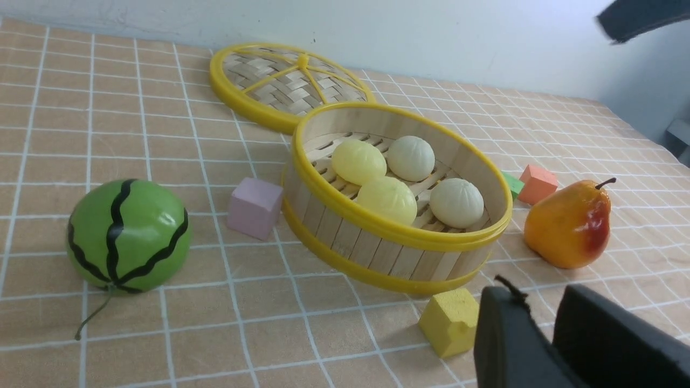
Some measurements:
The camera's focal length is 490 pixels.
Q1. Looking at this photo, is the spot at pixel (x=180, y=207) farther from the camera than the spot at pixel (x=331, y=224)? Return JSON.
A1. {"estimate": false}

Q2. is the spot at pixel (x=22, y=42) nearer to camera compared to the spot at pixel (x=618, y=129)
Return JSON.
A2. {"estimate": true}

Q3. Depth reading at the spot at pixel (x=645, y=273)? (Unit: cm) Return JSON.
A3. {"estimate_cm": 54.2}

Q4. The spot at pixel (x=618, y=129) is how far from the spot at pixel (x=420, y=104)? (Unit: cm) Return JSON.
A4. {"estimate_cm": 43.8}

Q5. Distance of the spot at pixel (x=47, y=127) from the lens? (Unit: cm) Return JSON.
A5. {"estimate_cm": 44.9}

